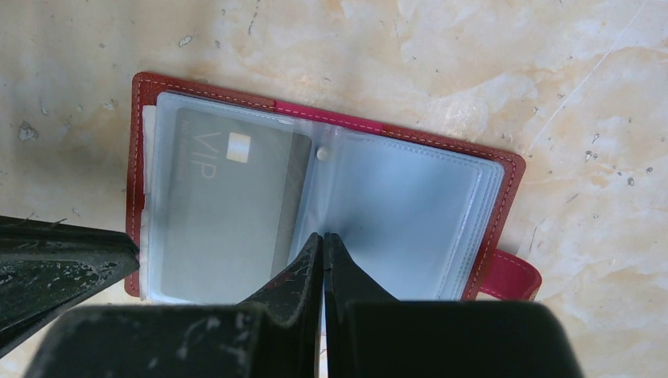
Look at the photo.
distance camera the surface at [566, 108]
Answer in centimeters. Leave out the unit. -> 13.2
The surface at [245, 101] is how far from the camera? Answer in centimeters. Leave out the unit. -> 14.0
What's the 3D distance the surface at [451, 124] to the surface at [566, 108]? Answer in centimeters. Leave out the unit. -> 4.3
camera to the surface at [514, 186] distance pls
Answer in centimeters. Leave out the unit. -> 14.1
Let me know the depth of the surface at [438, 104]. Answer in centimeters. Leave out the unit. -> 13.6
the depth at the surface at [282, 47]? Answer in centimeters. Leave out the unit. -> 13.4
